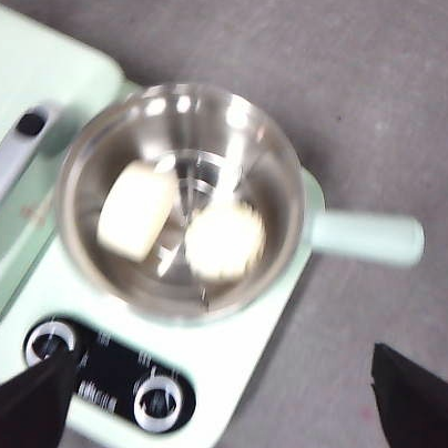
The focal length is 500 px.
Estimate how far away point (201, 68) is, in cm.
48.3
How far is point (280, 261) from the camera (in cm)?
30.1
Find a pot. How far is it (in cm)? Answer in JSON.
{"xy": [179, 201], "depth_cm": 33.9}
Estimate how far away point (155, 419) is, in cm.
34.4
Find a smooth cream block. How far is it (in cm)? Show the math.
Pixel: (133, 209)
Edges: (112, 250), (159, 172)
Size in pixels = sqrt((159 - 112)**2 + (250 - 172)**2) = 91 px
Real size ~ 6.0 cm
Distance = focal length * real size / size in pixels = 500 * 6.0 / 91 = 33.0 cm
